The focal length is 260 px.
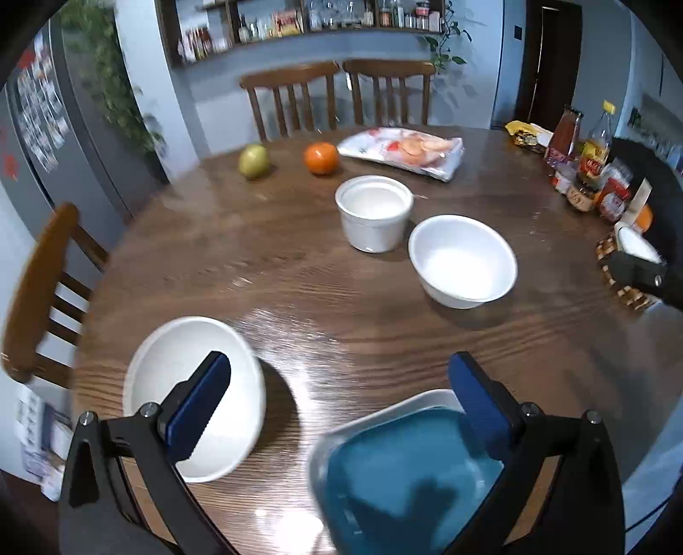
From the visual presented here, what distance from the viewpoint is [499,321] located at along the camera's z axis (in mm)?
245

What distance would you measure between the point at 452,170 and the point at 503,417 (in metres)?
0.423

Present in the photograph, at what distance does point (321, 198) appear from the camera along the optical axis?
1.279 feet

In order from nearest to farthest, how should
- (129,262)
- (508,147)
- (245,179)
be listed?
(129,262)
(245,179)
(508,147)

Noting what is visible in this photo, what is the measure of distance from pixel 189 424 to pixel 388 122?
1358mm

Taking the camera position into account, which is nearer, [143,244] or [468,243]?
[468,243]

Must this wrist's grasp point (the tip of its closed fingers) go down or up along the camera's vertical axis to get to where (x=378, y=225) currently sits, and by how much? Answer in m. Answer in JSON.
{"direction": "up", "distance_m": 0.091}

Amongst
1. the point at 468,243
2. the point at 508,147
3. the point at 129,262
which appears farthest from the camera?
the point at 508,147

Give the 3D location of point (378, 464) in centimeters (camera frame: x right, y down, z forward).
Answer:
(2.8, 14.3, 16.4)

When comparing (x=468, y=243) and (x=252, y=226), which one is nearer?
(x=468, y=243)

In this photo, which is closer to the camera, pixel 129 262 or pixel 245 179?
pixel 129 262

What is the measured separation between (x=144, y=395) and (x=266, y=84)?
1199 millimetres

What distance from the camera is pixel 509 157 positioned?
1.569 ft

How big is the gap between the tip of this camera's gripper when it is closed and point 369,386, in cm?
10.9

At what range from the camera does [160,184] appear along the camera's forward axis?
1.140 metres

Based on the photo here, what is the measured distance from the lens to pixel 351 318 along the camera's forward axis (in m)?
0.262

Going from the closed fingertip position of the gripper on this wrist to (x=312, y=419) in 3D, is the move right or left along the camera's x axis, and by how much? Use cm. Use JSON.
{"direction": "left", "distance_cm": 2.6}

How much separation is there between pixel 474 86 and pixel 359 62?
75.0cm

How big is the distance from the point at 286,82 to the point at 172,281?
40.80 inches

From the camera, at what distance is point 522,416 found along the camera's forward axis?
0.060 m

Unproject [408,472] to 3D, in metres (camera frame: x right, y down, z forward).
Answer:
(0.051, 0.150, 0.158)

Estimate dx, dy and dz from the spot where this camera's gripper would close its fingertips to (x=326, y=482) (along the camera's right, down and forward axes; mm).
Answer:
(-11, 108, 12)

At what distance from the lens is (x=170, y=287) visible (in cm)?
30.2

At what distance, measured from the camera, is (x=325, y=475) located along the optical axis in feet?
0.480

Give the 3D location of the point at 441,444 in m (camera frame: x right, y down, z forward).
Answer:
(0.078, 0.130, 0.166)

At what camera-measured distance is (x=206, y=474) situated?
5.16 inches

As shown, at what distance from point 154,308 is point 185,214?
0.662 ft
